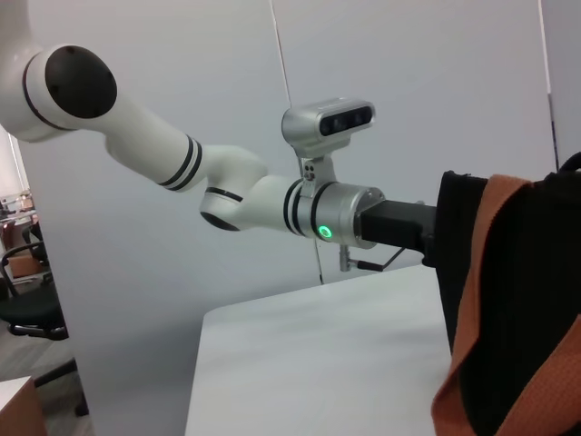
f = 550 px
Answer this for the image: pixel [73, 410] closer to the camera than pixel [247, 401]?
No.
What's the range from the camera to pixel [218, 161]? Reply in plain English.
Pixel [218, 161] appears at a camera distance of 0.563m.
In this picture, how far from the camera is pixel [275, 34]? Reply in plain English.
From where the picture was taken, pixel [275, 34] is about 0.767m away.
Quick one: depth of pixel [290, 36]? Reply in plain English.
The camera is separated from pixel [290, 36] by 0.771m.
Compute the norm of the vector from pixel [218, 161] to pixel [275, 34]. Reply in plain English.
Pixel [275, 34] lies at a distance from pixel [218, 161] of about 0.289m.
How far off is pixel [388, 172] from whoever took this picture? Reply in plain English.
The camera sees pixel [388, 172] at a depth of 0.826m.
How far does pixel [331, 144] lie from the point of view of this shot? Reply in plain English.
From the viewpoint of this photo, pixel [331, 144] is 0.477m away.
